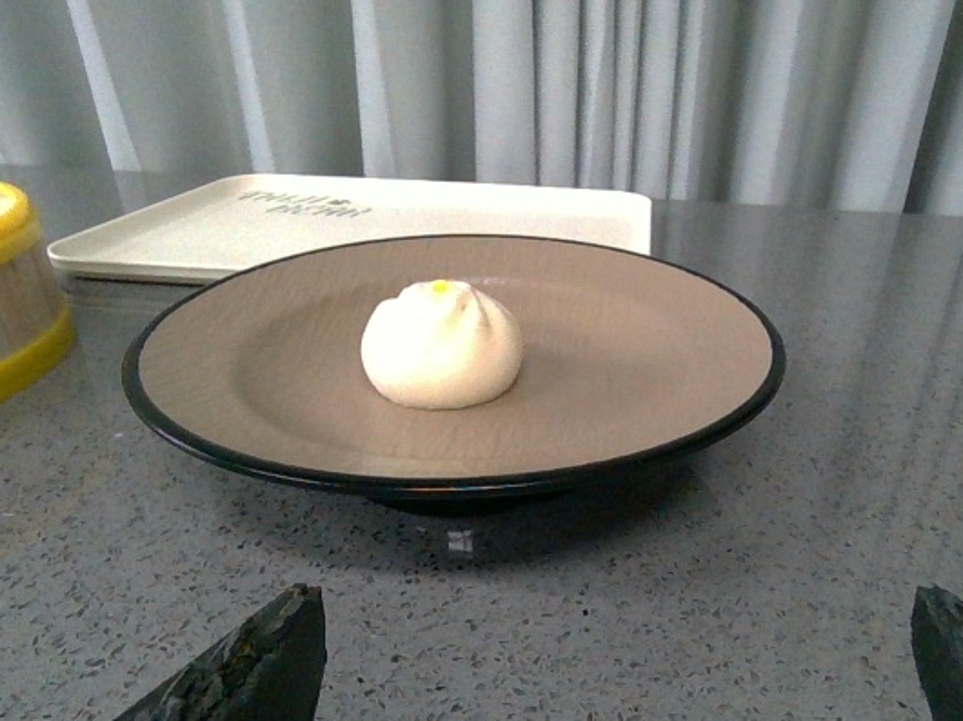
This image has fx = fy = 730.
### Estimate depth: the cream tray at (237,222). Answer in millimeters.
573 millimeters

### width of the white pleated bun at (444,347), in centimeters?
5.8 centimeters

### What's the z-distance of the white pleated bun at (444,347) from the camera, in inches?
9.6 inches

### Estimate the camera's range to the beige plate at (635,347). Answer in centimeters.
29.6 centimeters

